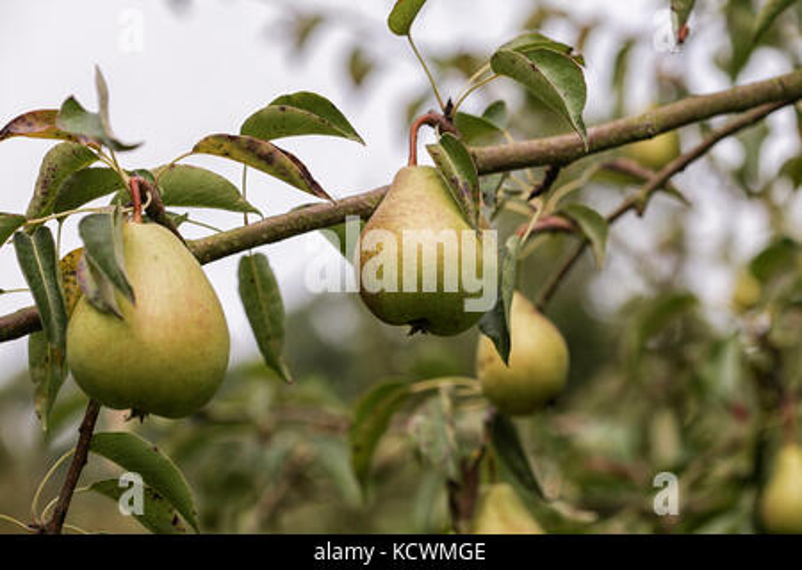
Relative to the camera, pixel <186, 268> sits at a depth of 56.3 cm.
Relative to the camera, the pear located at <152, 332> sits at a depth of 53.7 cm.
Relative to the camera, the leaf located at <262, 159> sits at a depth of 58.5 cm.
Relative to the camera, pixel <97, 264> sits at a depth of 52.6 cm.
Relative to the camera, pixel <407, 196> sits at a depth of 59.9 cm.
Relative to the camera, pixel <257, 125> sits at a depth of 61.6 cm.
